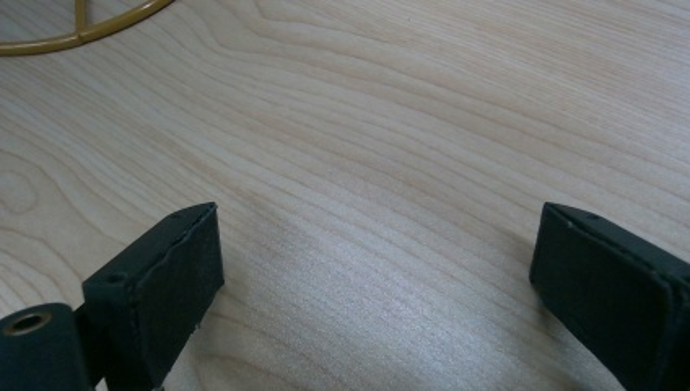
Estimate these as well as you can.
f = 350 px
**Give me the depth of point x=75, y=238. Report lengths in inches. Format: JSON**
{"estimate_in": 4.4}

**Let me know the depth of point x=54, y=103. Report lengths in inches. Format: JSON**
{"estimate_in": 5.6}

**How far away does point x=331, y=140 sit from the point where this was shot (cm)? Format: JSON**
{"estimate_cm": 12.5}

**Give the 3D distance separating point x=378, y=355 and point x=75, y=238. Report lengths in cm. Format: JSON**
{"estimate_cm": 10.1}

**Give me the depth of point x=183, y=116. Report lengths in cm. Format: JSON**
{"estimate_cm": 13.5}

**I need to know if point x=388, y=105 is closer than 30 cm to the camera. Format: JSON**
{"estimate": true}

